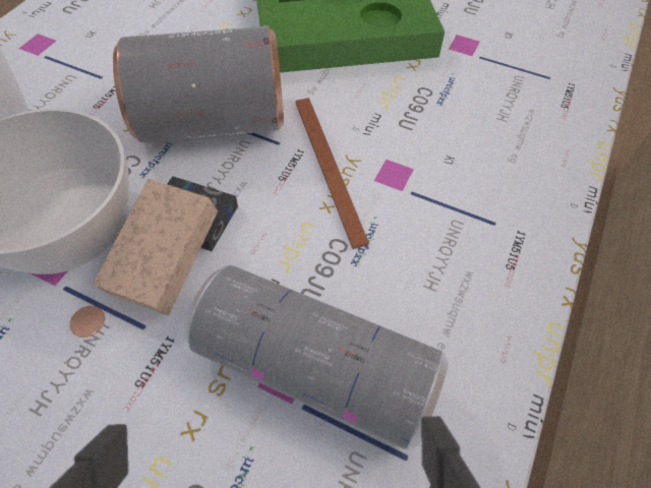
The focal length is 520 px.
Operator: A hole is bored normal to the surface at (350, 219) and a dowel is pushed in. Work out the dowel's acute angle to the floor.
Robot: 90°
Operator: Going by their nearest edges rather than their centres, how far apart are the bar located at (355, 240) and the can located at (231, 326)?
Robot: 6.2 centimeters
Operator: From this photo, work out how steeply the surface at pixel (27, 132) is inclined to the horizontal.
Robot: 78°
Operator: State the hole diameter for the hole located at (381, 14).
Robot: 3.6 centimeters
